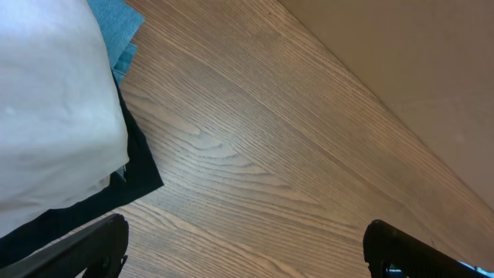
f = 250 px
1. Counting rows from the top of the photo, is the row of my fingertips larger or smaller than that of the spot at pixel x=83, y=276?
The row number is smaller for the fingertips.
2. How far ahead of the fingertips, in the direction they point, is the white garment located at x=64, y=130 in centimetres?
I'd say 10.6 centimetres.
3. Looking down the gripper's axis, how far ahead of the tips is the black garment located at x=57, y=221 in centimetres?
Approx. 12.7 centimetres.
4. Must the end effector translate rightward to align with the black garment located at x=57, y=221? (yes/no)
no
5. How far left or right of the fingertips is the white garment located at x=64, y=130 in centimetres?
14.3 centimetres to the left or so.
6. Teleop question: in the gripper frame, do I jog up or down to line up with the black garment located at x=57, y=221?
Go down.
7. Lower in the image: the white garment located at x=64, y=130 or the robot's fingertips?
The robot's fingertips are lower in the image.
